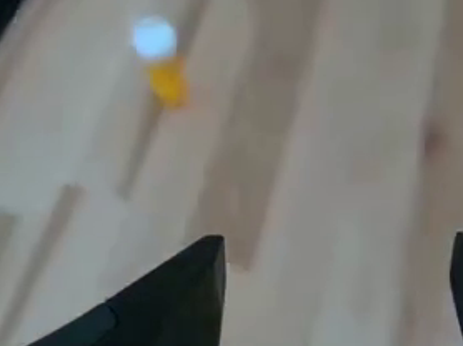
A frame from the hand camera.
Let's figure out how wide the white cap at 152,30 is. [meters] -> 0.027m
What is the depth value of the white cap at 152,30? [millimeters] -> 333mm
